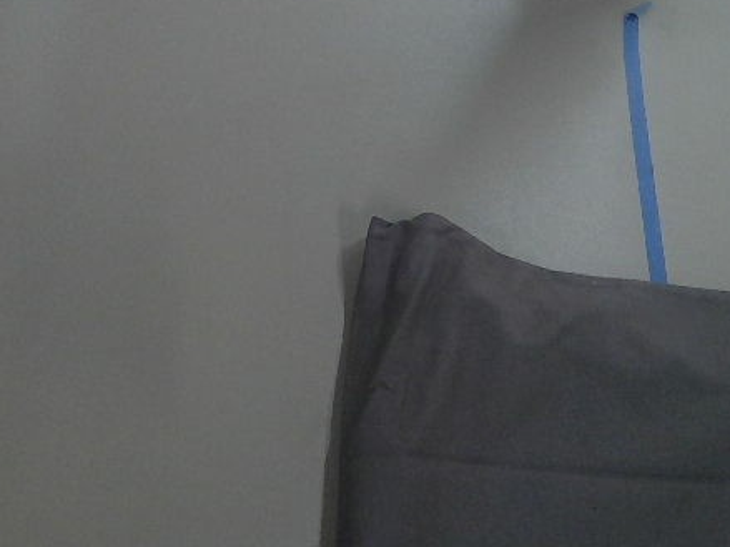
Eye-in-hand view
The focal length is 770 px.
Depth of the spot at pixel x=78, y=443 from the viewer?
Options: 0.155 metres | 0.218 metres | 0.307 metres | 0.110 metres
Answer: 0.307 metres
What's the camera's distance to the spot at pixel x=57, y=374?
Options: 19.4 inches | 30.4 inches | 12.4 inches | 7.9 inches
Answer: 12.4 inches
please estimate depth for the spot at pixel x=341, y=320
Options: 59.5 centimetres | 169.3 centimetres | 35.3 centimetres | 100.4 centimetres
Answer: 35.3 centimetres
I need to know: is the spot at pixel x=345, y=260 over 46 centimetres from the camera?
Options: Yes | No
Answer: No
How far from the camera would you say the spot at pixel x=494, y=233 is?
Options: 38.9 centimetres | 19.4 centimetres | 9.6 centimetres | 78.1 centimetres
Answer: 38.9 centimetres
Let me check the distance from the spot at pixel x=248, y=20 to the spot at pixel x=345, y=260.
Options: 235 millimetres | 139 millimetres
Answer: 139 millimetres
